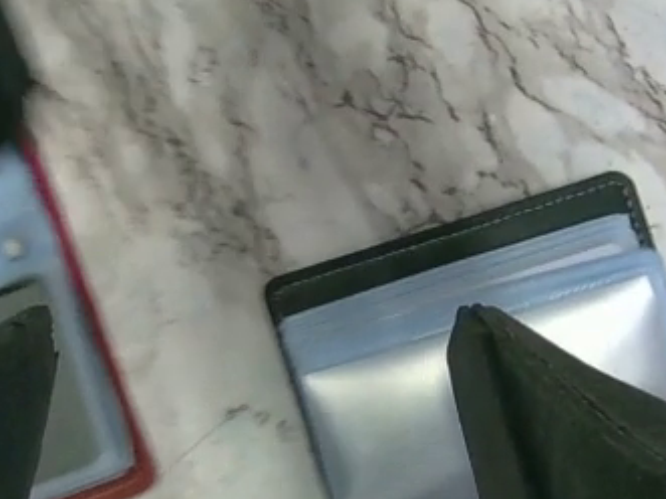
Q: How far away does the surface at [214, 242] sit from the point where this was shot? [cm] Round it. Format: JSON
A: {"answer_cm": 22}
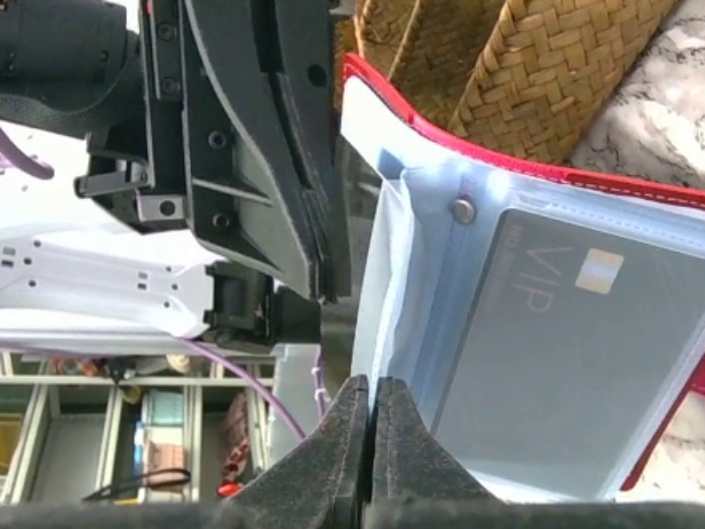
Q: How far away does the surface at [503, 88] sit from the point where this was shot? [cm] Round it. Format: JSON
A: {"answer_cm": 24}
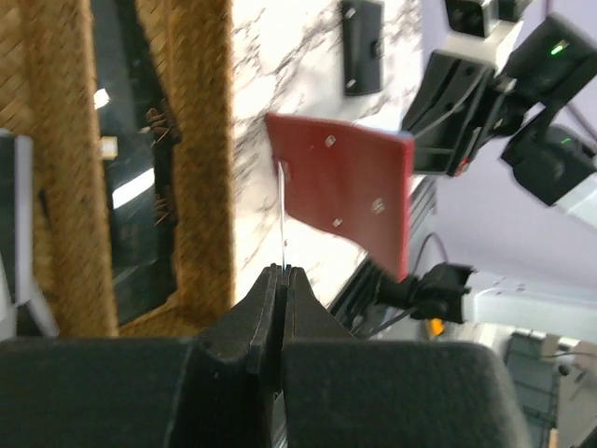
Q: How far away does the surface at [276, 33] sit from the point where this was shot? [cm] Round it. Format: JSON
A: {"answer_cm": 33}
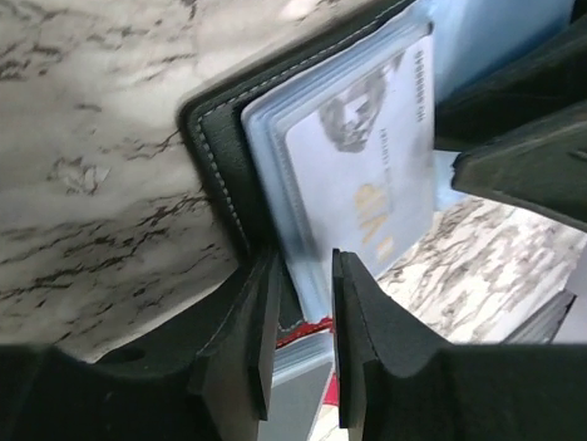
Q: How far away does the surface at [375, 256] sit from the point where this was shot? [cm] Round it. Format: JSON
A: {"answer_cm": 18}
